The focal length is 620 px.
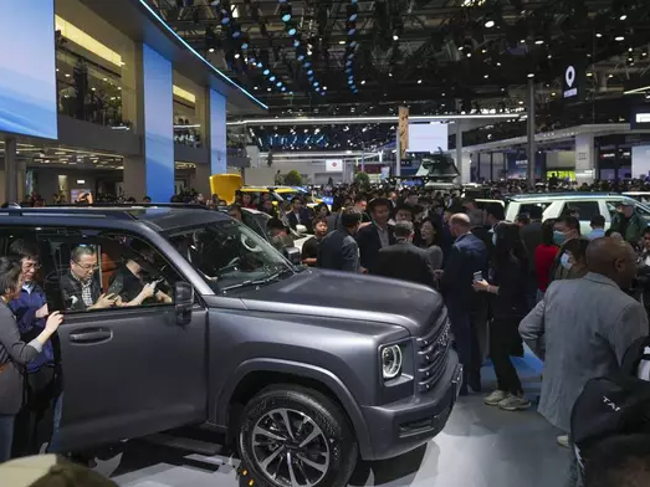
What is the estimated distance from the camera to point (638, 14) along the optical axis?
62.0ft

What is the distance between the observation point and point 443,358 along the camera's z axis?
4461 millimetres

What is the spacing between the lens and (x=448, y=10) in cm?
2331

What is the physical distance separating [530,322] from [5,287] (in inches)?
123

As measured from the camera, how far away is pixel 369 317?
12.9ft

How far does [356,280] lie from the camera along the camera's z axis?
4.94 meters

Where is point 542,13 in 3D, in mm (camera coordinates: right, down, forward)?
(6506, -6898, 18560)

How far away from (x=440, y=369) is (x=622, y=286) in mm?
1334

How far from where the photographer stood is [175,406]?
412 centimetres

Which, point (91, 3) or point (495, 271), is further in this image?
point (91, 3)

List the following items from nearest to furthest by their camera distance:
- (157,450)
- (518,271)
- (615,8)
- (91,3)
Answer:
1. (157,450)
2. (518,271)
3. (91,3)
4. (615,8)

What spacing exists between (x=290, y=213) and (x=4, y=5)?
26.5 ft

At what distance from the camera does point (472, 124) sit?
1610 inches

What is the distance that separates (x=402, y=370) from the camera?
3.90 meters

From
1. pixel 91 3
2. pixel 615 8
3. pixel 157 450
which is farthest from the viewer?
pixel 615 8

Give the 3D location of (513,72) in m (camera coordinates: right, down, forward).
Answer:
(7.17, -6.49, 23.54)

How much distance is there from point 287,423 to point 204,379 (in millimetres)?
629

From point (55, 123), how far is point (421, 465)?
32.6ft

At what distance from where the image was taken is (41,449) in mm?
4034

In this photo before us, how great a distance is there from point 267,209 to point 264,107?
19.0 meters

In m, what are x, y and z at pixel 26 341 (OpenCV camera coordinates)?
(-1.86, 0.61, 3.84)

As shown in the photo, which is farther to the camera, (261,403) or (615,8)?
(615,8)

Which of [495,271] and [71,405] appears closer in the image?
[71,405]
